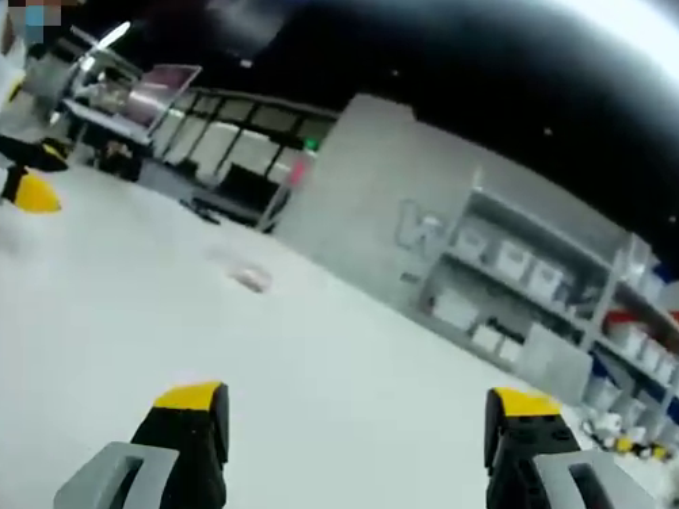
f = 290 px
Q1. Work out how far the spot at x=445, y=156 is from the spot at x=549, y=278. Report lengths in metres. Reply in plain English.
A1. I get 1.73 meters.

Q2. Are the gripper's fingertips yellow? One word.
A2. Yes

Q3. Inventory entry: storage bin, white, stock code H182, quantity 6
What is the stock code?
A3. H182

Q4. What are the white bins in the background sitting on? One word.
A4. Shelves

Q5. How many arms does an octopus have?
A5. Eight arms

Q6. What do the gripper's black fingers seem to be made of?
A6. Plastic or rubber

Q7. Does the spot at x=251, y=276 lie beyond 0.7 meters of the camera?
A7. No.

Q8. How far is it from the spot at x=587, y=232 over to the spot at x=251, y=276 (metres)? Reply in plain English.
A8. It comes to 3.42 meters.

